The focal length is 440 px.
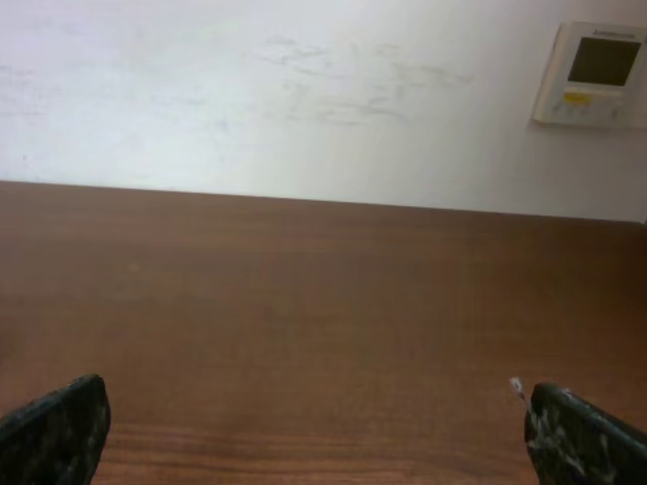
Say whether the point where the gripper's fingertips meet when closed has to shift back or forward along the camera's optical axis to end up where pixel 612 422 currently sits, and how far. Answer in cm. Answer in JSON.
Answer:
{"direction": "back", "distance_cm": 2.3}

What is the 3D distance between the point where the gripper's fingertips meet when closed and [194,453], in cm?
21.4

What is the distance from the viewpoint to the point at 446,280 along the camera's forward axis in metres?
0.479

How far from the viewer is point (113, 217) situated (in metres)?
0.529

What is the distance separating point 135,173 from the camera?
60.1cm

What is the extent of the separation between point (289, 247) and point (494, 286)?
233 millimetres

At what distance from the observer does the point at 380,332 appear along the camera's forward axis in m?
0.390

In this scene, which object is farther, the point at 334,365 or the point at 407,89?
the point at 407,89

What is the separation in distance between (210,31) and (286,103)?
0.124 metres

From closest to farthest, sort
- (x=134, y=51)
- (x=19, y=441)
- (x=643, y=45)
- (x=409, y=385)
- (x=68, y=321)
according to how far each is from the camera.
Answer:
(x=19, y=441)
(x=409, y=385)
(x=68, y=321)
(x=134, y=51)
(x=643, y=45)

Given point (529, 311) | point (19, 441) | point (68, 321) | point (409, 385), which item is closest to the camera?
point (19, 441)

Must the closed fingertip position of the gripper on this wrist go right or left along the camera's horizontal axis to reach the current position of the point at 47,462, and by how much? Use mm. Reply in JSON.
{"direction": "left", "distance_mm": 47}

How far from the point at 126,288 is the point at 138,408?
0.146m

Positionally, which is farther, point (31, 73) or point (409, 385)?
point (31, 73)

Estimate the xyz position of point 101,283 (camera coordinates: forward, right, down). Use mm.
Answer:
(409, -209, 39)

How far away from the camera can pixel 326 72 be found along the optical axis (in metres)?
0.564

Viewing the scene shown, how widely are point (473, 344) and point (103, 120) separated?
0.521 meters

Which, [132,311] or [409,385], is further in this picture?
[132,311]

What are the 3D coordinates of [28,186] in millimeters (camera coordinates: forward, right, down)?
(581, -396, -75)

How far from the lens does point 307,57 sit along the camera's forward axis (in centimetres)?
55.5

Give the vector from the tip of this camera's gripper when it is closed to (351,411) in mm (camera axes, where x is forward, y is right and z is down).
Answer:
(214, 20, 85)

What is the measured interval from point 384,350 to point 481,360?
8.3 cm

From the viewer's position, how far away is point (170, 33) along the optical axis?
0.529m

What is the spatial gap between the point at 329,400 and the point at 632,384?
258 mm

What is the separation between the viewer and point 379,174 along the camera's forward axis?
0.632m

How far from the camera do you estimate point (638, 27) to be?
572 millimetres

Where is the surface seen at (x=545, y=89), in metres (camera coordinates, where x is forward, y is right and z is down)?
(0.597, 0.304, -0.210)
